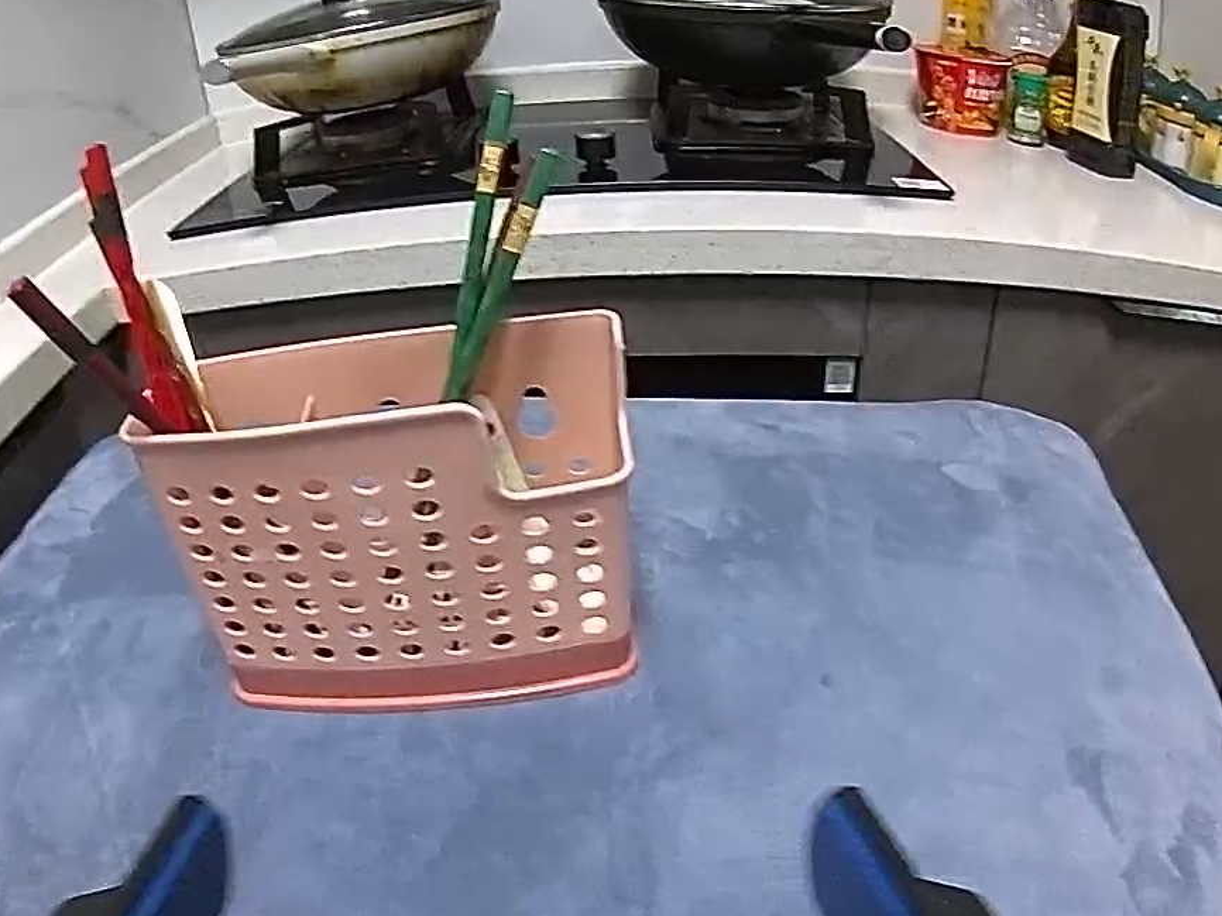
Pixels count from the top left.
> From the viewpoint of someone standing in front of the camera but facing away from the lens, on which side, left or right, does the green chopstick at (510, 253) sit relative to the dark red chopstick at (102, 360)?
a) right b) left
a
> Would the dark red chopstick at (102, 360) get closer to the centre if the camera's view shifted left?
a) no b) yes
b
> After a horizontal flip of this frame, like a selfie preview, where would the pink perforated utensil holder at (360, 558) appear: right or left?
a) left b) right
b
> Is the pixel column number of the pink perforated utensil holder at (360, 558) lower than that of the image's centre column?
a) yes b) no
a
